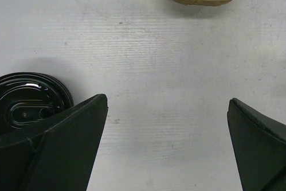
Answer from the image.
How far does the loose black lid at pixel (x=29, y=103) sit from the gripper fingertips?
18.0 centimetres
